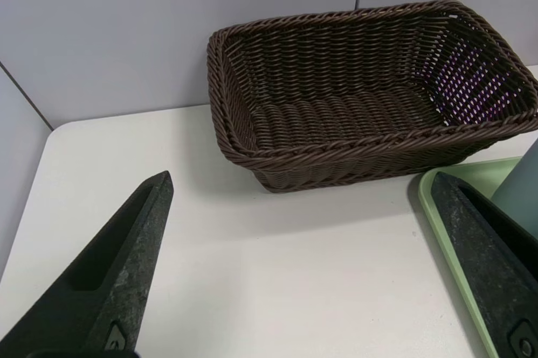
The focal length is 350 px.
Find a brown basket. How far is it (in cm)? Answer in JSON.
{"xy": [364, 95], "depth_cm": 44.7}
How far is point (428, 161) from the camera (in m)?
0.355
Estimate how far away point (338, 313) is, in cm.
30.3
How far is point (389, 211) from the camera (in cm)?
35.9
